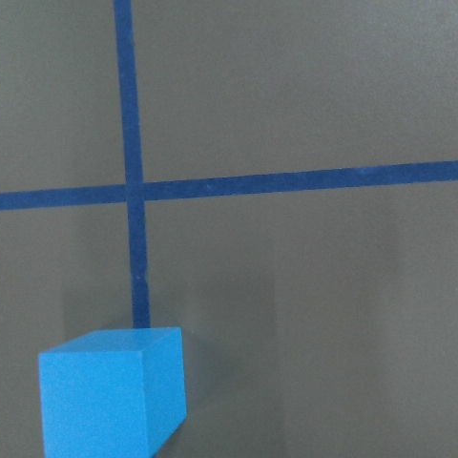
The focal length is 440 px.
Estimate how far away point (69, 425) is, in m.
0.196
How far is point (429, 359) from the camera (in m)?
0.227
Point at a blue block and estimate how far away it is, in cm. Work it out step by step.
Location: (112, 384)
Endpoints: (41, 397), (184, 391)
Span in pixels = sqrt((184 - 41)^2 + (397 - 391)^2) = 143 px
Actual span ≈ 6.8 cm
Distance from the camera = focal length * actual span / span in pixels = 440 * 6.8 / 143 = 20.9 cm
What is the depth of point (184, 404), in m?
0.239
